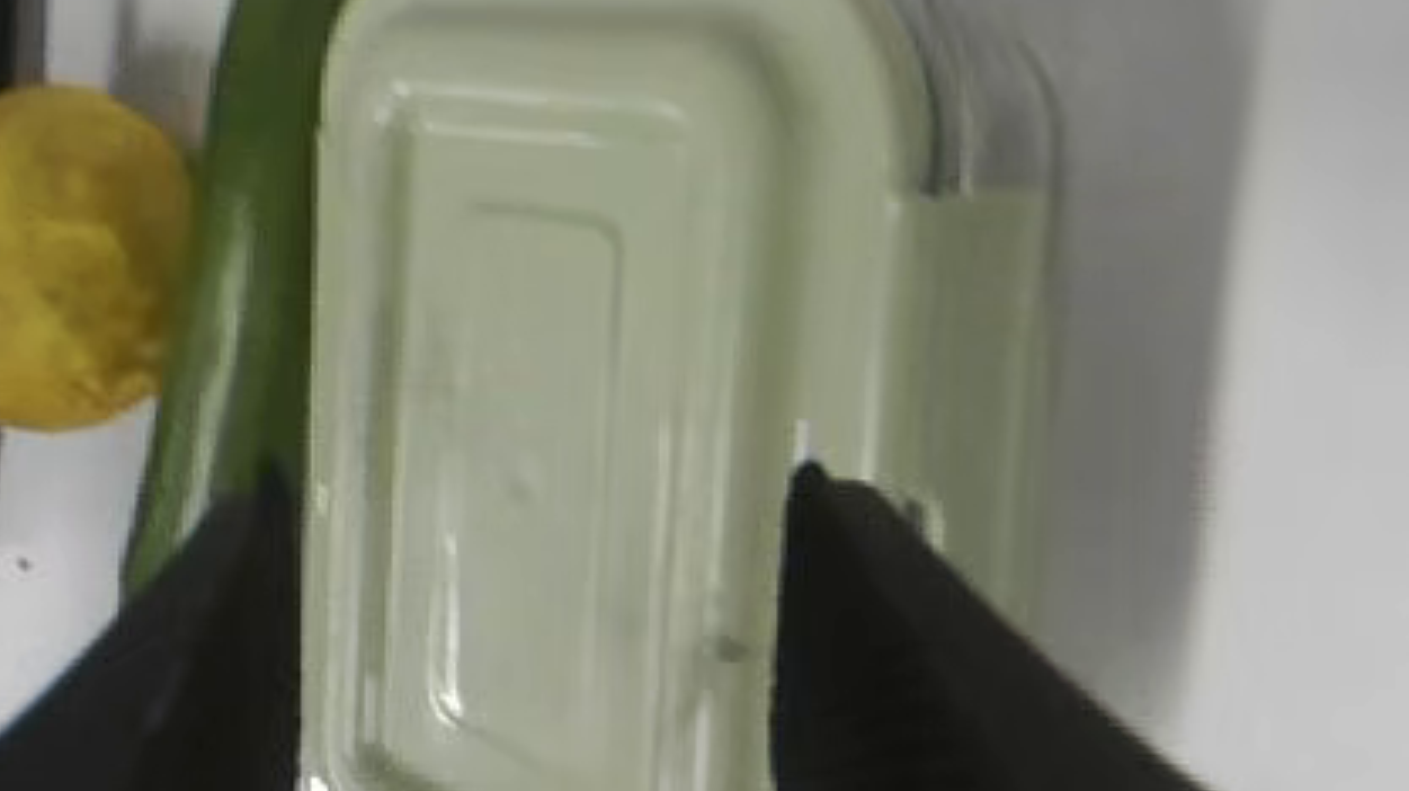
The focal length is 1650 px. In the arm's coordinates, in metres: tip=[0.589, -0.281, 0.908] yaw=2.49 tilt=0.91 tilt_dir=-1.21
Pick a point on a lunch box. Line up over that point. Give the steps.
Lunch box: at (643, 518)
Where the gripper would land: (1228, 458)
Offset right in the image ≈ -0.039 m
Offset up in the image ≈ -0.005 m
Image right, in the arm's axes = (cos(yaw), sin(yaw)) = (cos(2.49), sin(2.49)) = (-0.795, 0.606)
Image up, in the arm's axes = (-sin(yaw), cos(yaw)) = (-0.606, -0.795)
Move = offset right × image right + offset up × image up = -0.039 × (-0.795, 0.606) + (-0.005) × (-0.606, -0.795) = (0.034, -0.020) m
Goal = tip + move = (0.589, -0.281) + (0.034, -0.020) = (0.623, -0.301) m
Distance to move = √(0.034² + (-0.020)²) = 0.039 m
Lined up before moving (within 0.02 m)? 0.039 ≥ 0.02, so no
